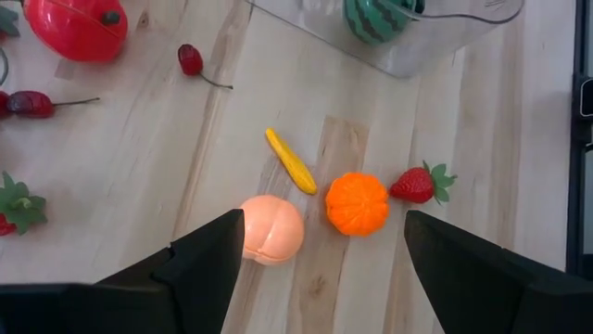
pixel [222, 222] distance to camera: 92 millimeters
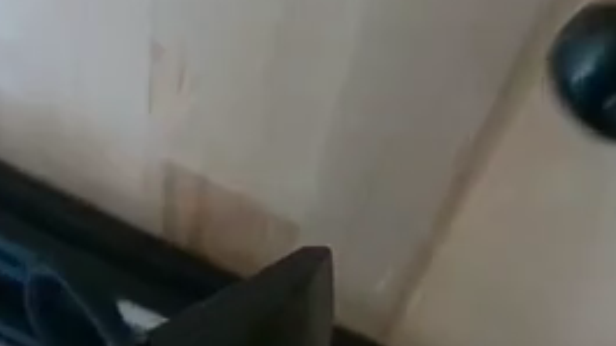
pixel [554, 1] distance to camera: 125 millimeters
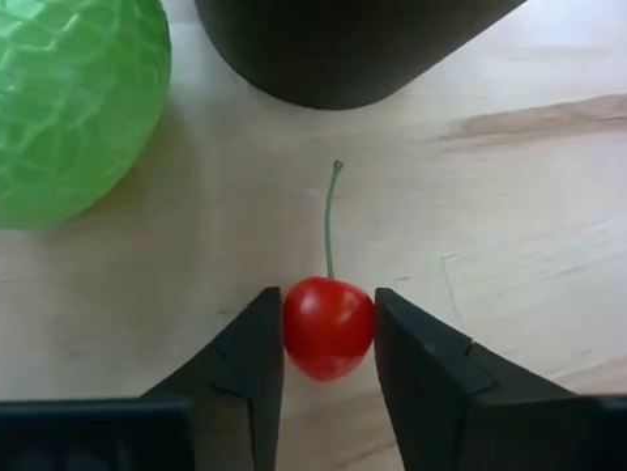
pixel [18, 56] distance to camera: 72 millimeters
